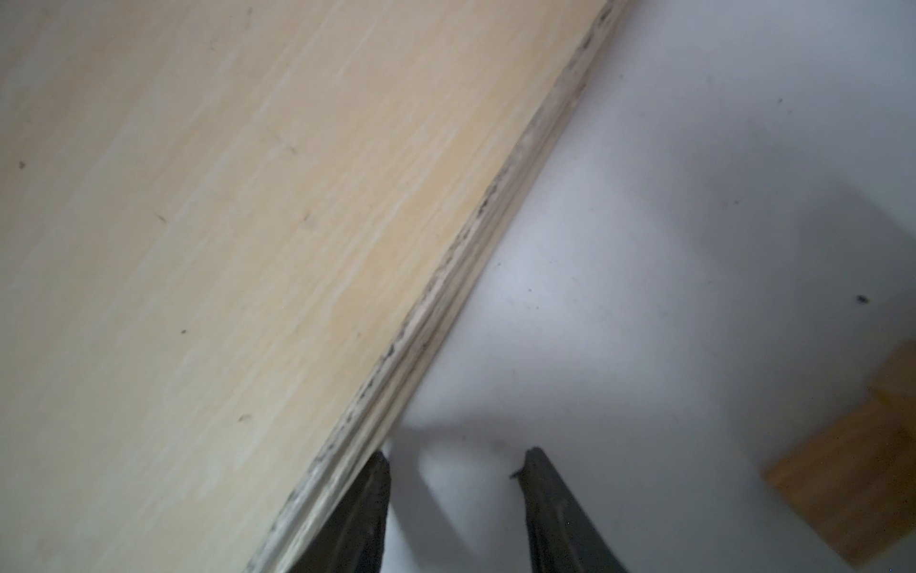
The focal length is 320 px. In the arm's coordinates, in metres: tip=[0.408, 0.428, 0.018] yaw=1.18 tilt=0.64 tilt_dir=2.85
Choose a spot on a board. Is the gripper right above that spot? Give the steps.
Board: at (198, 223)
Spot straight below the gripper: (457, 464)
Gap right in the picture ≈ -0.081 m
Gap up in the picture ≈ 0.067 m
Picture right, in the arm's axes = (cos(yaw), sin(yaw)) = (cos(1.18), sin(1.18)) = (0.381, 0.925)
Picture up, in the arm's axes = (-sin(yaw), cos(yaw)) = (-0.925, 0.381)
Move = gap right × picture right + gap up × picture up = -0.081 × (0.381, 0.925) + 0.067 × (-0.925, 0.381) = (-0.093, -0.049) m
New position = tip + move = (0.408, 0.428) + (-0.093, -0.049) = (0.315, 0.379) m
Distance to move = √((-0.093)² + (-0.049)²) = 0.105 m
Lined up (within 0.02 m)? 0.105 ≥ 0.02, so no
